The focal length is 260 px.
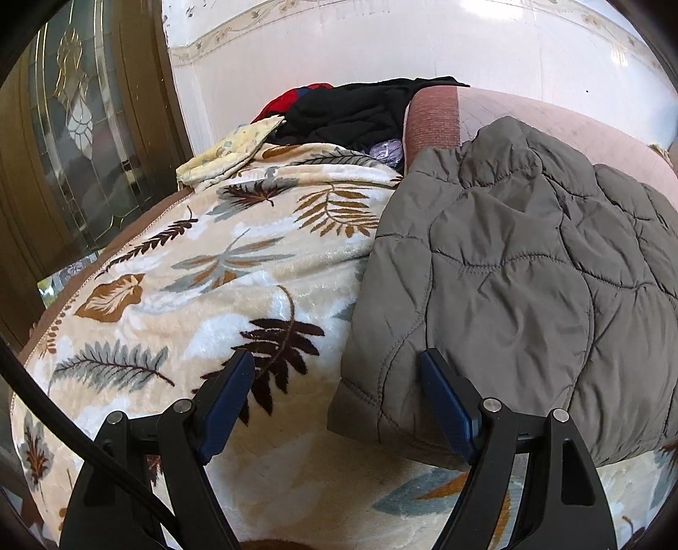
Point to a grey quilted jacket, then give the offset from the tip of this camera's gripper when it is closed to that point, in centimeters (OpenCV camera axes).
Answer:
(530, 271), offset (10.0, -4.1, -2.2)

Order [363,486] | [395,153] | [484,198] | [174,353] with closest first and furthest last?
[363,486], [484,198], [174,353], [395,153]

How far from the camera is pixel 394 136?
0.459m

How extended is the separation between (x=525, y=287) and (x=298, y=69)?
835mm

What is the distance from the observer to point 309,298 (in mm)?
227

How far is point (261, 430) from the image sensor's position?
0.143m

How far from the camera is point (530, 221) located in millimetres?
123

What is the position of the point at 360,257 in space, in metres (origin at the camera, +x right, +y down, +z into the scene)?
(0.024, -0.026, 0.273)

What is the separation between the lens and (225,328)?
0.190m

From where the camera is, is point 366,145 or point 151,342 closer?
point 151,342

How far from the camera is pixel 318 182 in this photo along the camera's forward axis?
15.95 inches

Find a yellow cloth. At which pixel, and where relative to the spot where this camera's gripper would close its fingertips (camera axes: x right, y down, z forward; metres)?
[229, 152], offset (-0.271, -0.359, 0.420)

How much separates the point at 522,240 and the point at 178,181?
71.8cm

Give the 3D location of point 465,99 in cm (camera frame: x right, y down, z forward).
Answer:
(23.1, -33.3, 34.2)

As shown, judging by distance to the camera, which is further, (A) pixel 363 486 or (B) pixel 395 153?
(B) pixel 395 153

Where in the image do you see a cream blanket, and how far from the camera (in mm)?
[204,271], 294 mm

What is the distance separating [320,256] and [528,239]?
0.190 metres

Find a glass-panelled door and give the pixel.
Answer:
(76, 126)

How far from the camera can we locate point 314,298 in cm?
22.8

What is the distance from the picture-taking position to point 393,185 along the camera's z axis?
0.404 meters

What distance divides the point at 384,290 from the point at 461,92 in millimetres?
473
